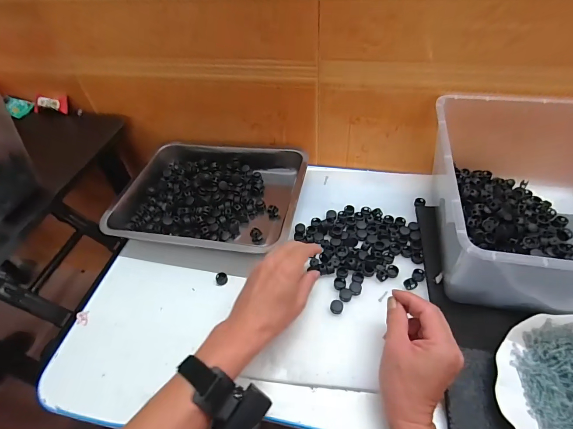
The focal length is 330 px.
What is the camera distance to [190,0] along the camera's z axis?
0.49 metres

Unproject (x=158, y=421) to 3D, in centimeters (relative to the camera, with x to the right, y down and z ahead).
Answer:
(-11.4, 18.4, 29.6)

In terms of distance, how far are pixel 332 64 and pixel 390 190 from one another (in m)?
0.23

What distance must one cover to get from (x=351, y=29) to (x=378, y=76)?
80 mm

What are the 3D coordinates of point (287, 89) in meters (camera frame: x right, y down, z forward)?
(0.002, -0.212, 0.563)

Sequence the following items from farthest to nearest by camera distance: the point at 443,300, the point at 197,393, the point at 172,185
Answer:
1. the point at 172,185
2. the point at 443,300
3. the point at 197,393

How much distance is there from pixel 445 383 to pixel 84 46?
72.5 centimetres

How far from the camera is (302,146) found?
2.102 ft

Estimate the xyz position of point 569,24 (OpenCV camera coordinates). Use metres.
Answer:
(0.357, -0.240, 0.421)

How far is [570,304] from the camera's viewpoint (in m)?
0.40

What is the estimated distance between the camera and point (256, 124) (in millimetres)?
626

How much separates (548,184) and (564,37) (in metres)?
0.24

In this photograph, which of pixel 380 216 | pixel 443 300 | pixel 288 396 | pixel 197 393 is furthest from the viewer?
pixel 380 216

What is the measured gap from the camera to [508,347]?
1.231ft

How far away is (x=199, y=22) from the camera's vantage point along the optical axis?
20.23 inches

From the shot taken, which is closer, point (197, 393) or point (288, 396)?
point (197, 393)

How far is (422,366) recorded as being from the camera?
0.33 meters

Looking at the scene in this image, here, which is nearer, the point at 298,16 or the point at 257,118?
the point at 298,16

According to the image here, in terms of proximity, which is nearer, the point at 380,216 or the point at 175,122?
the point at 380,216

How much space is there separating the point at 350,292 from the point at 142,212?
385mm

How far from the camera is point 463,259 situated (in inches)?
14.48

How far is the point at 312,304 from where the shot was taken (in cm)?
45.8

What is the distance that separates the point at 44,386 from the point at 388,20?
0.66m
